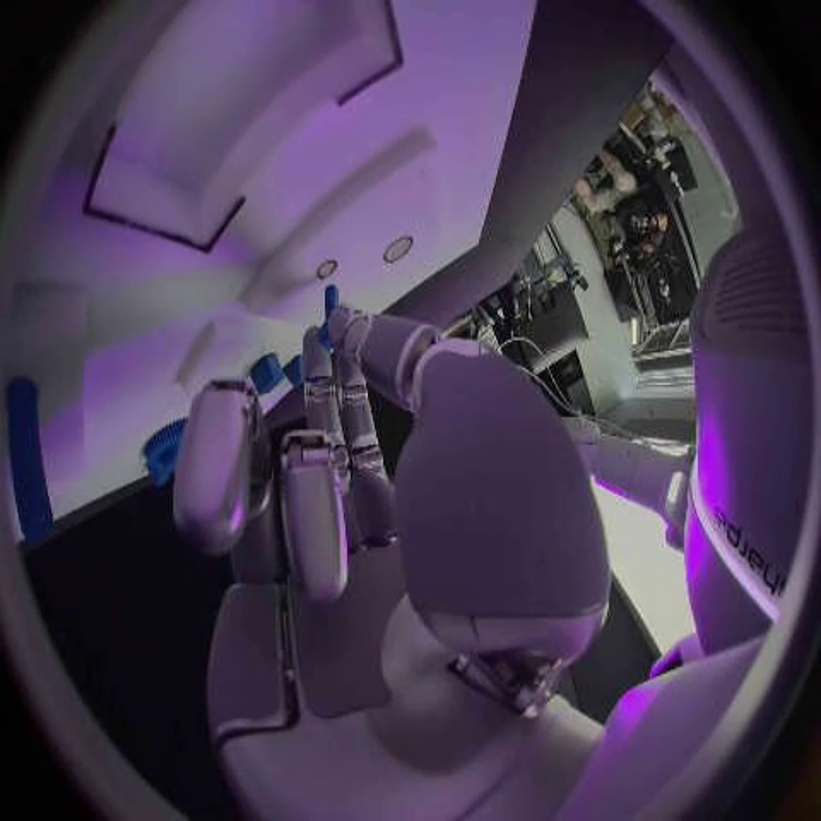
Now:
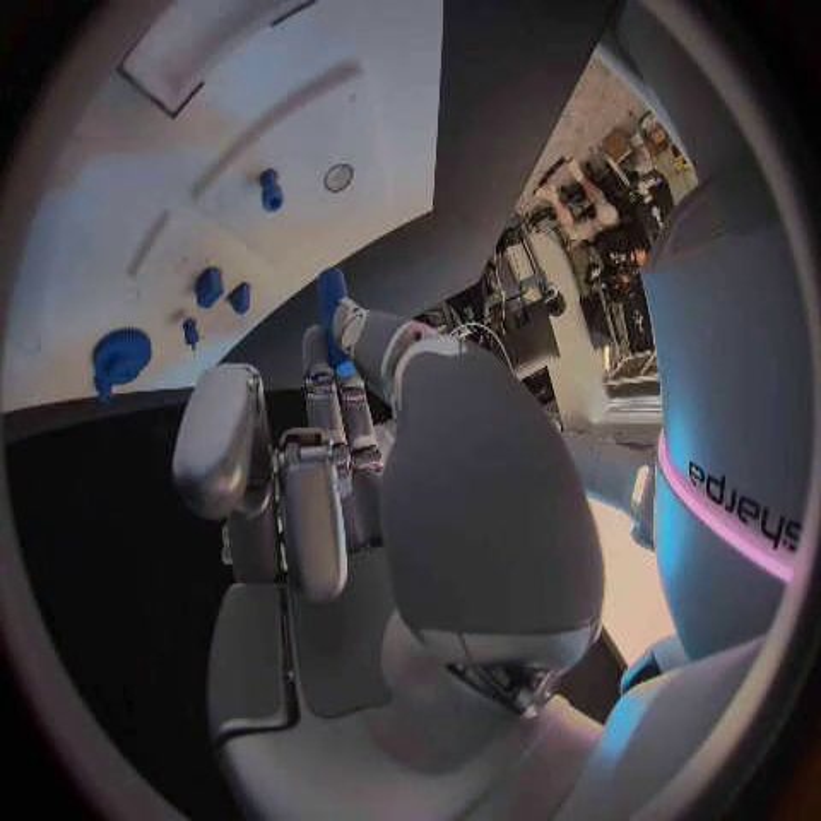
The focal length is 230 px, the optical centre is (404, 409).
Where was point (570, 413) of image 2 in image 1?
[600, 392]
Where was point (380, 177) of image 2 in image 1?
[436, 234]
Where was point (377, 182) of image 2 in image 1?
[432, 239]
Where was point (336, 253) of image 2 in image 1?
[385, 303]
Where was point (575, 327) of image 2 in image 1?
[601, 301]
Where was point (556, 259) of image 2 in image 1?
[577, 232]
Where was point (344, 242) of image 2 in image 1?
[394, 293]
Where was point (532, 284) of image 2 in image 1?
[557, 266]
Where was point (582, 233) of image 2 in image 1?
[601, 204]
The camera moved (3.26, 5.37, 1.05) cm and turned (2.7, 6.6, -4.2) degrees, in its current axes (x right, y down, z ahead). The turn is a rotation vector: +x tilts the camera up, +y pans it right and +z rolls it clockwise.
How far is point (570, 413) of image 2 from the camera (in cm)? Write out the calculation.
In image 1: (600, 392)
Lens distortion: too large to triangulate
Estimated depth: about 247.9 cm
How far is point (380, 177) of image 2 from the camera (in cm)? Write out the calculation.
In image 1: (436, 234)
Lens distortion: too large to triangulate
Estimated depth: about 14.9 cm
